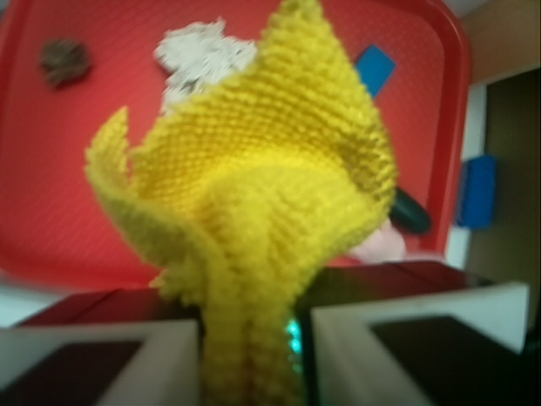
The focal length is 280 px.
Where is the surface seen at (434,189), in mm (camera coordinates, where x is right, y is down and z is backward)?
(156, -15, -241)

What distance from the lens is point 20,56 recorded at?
19.5 centimetres

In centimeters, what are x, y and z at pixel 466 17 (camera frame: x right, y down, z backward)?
(19.7, -17.9, -23.4)

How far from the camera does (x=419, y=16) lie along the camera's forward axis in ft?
0.762

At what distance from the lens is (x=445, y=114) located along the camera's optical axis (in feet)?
0.780

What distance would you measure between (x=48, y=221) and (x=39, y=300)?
0.218ft

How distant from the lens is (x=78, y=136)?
8.06 inches

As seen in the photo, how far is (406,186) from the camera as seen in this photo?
0.240m

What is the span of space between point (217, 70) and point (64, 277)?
0.619 feet

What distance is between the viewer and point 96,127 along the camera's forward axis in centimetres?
20.6

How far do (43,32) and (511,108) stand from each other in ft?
1.307

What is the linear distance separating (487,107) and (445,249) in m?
0.146

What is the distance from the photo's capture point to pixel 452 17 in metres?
0.231

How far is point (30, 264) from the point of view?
7.98 inches

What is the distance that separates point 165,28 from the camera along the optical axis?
20.6 cm

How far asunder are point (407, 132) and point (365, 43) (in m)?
0.084

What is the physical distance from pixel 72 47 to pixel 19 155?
0.092 metres

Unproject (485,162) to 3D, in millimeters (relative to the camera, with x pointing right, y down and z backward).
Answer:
(208, -40, -239)
